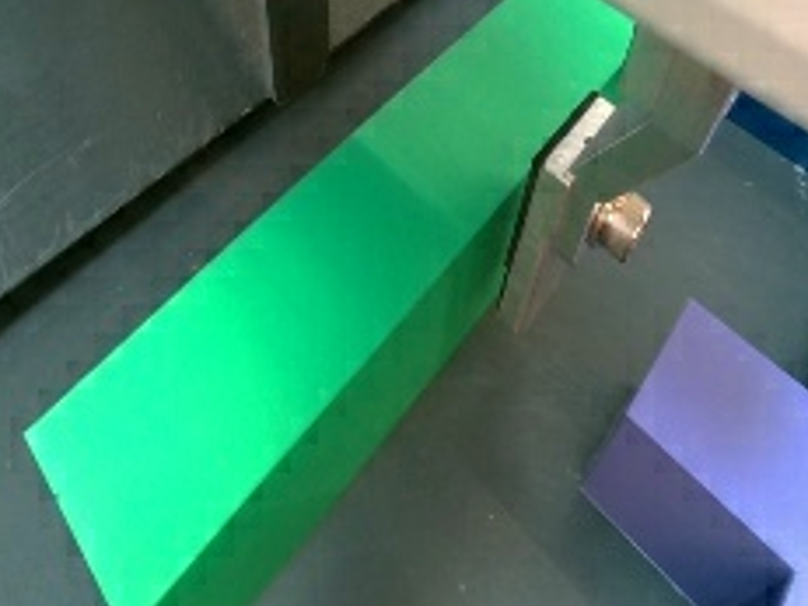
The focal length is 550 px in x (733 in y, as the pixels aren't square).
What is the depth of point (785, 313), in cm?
15.6
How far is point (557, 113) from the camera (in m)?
0.141
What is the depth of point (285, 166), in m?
0.182
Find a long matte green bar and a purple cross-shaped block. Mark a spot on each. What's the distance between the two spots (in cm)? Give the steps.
Long matte green bar: at (190, 467), depth ≈ 9.7 cm
Purple cross-shaped block: at (715, 467), depth ≈ 10.3 cm
Gap in the image plane ≈ 9.8 cm
Depth gap = 10.3 − 9.7 = 0.6 cm
Straight-line distance = √(gap in the image plane² + depth gap²) = √(9.8² + 0.6²) = 9.8 cm
